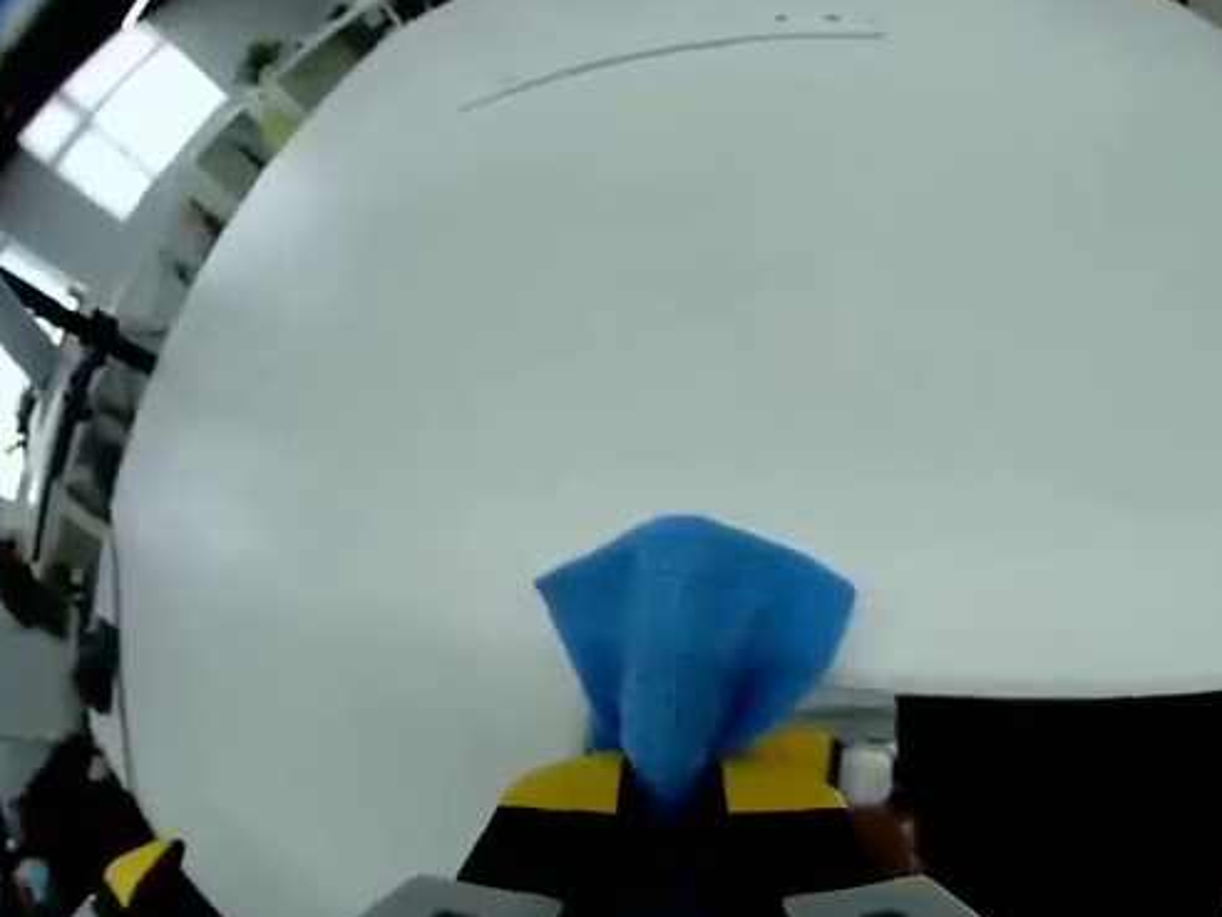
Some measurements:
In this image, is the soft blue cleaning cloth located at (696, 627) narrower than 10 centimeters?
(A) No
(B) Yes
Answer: B
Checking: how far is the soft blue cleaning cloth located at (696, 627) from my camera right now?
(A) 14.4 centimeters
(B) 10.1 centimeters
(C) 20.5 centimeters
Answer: B
